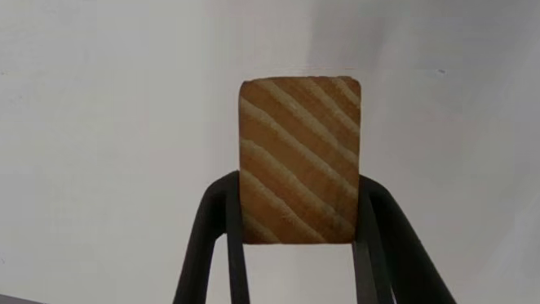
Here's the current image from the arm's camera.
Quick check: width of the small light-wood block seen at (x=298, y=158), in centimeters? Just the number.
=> 2.5
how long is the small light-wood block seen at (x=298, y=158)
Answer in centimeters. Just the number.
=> 3.5
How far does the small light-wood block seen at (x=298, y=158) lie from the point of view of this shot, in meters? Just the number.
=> 0.109
